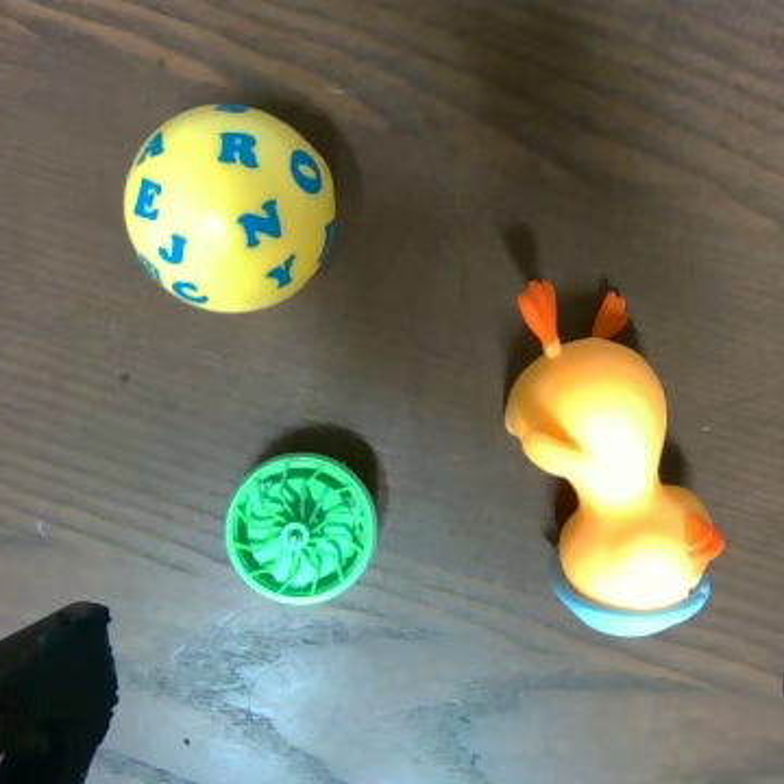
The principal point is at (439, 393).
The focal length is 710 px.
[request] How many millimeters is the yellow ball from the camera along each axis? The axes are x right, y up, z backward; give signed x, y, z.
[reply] (-60, 60, -202)
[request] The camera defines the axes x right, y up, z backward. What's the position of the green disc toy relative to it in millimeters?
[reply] (-47, -40, -240)
